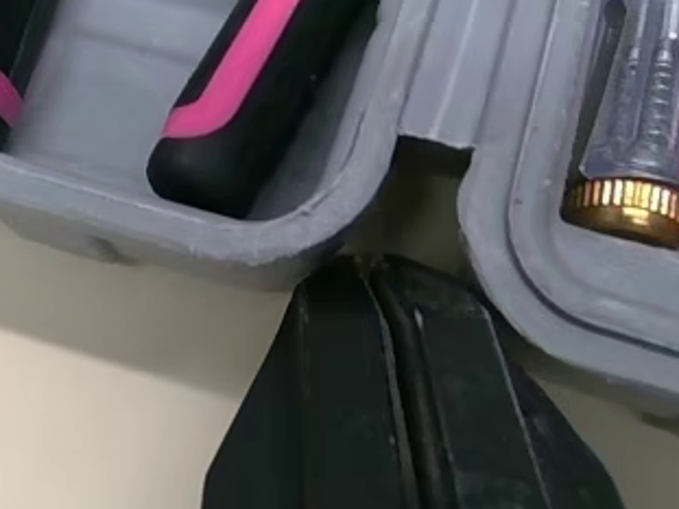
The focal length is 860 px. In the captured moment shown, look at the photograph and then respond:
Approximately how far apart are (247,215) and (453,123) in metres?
0.023

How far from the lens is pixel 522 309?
81 mm

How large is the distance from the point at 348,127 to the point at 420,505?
42 mm

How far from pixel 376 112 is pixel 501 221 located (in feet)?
0.054

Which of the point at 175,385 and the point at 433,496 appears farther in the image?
the point at 175,385

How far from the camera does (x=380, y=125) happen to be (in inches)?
3.38

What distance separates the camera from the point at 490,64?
9.0 centimetres

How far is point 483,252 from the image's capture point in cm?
8.3

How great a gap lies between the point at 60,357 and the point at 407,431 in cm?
4.7

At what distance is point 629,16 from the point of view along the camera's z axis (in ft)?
0.326

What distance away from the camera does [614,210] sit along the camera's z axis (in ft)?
0.289

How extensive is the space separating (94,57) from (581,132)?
0.059m

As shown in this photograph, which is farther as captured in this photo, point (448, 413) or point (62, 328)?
point (62, 328)

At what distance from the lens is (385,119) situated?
3.40 inches

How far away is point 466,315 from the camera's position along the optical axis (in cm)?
8.1

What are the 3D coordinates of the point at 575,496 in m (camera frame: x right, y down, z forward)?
(0.017, 0.017, 0.063)

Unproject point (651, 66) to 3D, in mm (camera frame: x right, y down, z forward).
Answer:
(35, -21, 97)

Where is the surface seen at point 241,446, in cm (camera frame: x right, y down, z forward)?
(-0.8, 1.5, 6.9)

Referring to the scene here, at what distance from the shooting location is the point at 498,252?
0.272ft

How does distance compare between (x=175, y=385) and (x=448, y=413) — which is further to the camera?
(x=175, y=385)
